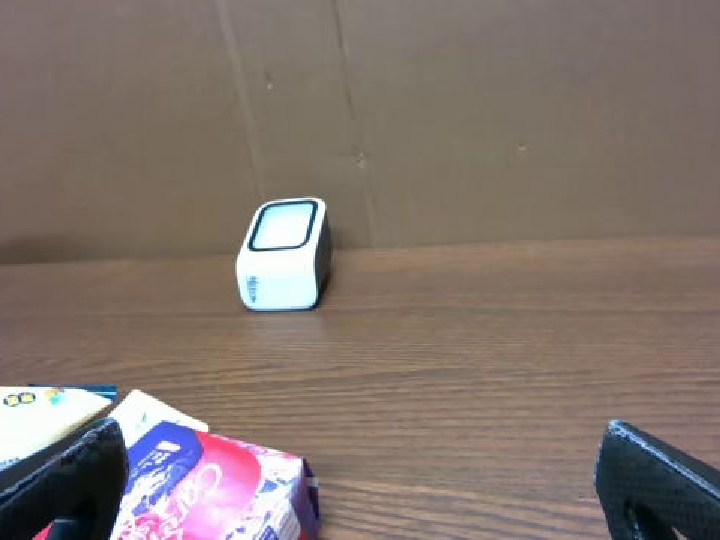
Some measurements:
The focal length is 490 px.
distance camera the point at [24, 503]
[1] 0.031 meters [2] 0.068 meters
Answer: 2
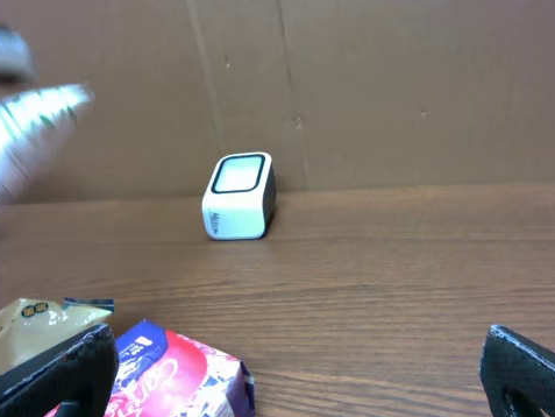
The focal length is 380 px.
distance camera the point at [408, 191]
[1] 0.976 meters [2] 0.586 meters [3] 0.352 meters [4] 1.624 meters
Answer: 2
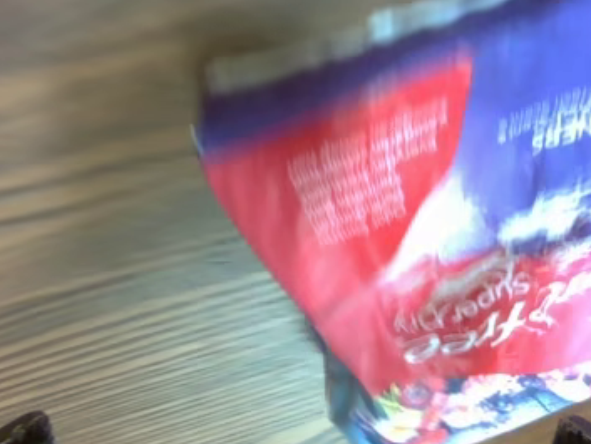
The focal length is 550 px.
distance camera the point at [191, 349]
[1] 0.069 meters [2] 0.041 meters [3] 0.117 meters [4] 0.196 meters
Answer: 4
